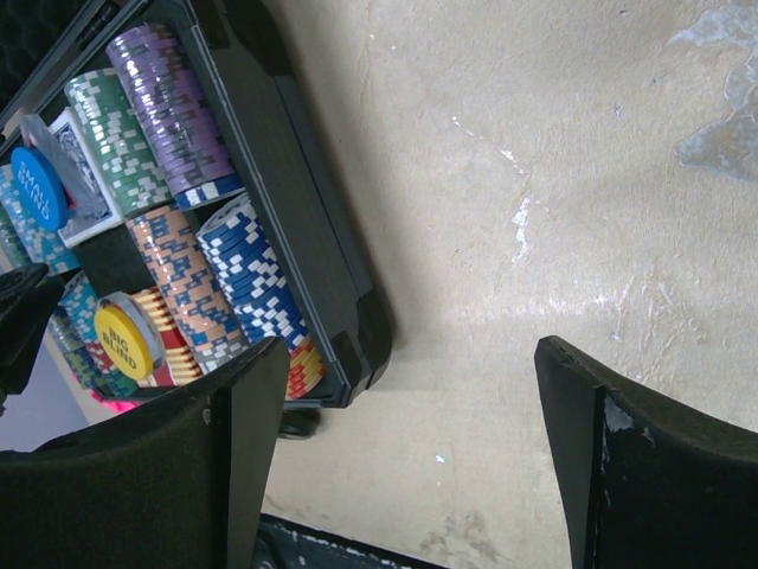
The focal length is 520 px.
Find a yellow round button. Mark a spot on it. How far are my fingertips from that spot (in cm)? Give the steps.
Where the fingertips would meet: at (411, 345), depth ~ 15.0 cm
Yellow round button: at (123, 340), depth ~ 31.1 cm
Forward = object depth - fingertip depth = 31.1 - 15.0 = 16.1 cm
Right of the fingertips ~ -17.7 cm
Down from the fingertips ~ 1.4 cm
Distance = sqrt(forward**2 + right**2 + down**2) = sqrt(16.1**2 + (-17.7)**2 + 1.4**2) = 24.0 cm
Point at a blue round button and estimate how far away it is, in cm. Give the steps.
Location: (36, 178)
Edge pixels: (24, 147), (55, 230)
Size in the image = sqrt((55 - 24)**2 + (230 - 147)**2) = 89 px
Physical size ~ 4.8 cm
Depth = focal length * physical size / size in the image = 520 * 4.8 / 89 = 28.0 cm
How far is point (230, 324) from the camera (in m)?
0.28
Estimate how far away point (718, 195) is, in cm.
17.7
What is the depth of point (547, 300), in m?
0.23
